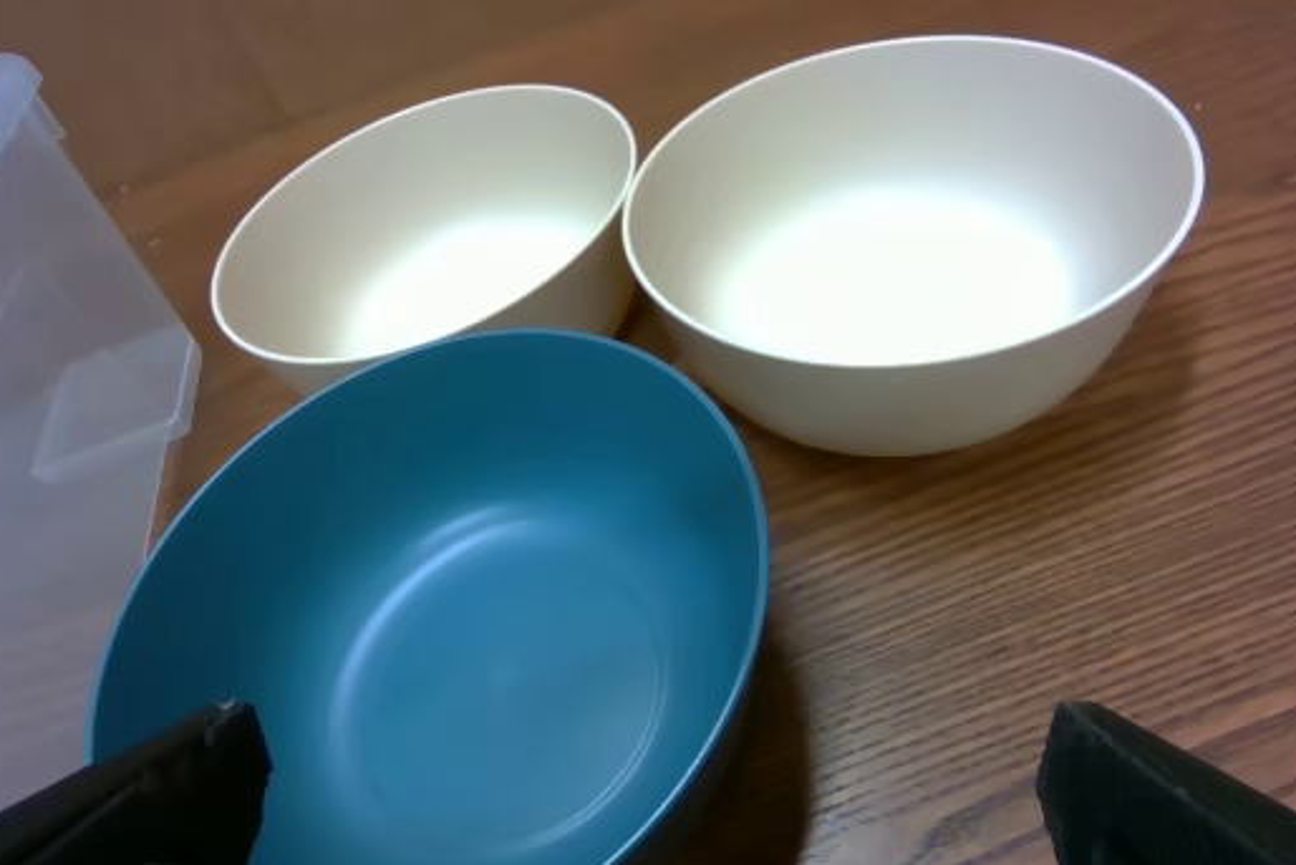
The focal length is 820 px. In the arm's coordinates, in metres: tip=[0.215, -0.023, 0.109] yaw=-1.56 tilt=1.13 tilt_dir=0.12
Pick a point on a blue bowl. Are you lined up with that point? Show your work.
Blue bowl: at (434, 634)
Spot straight below the gripper: below the picture
Error right in the picture ≈ -0.093 m
Error up in the picture ≈ 0.083 m
Picture right, in the arm's axes = (cos(yaw), sin(yaw)) = (cos(-1.56), sin(-1.56)) = (0.011, -1.000)
Picture up, in the arm's axes = (-sin(yaw), cos(yaw)) = (1.000, 0.011)
Move = error right * picture right + error up * picture up = -0.093 * (0.011, -1.000) + 0.083 * (1.000, 0.011) = (0.082, 0.094) m
Goal = tip + move = (0.215, -0.023) + (0.082, 0.094) = (0.297, 0.071) m
Distance to move = sqrt(0.082^2 + 0.094^2) = 0.125 m
Lined up (within 0.02 m)? 0.125 >= 0.02, so no
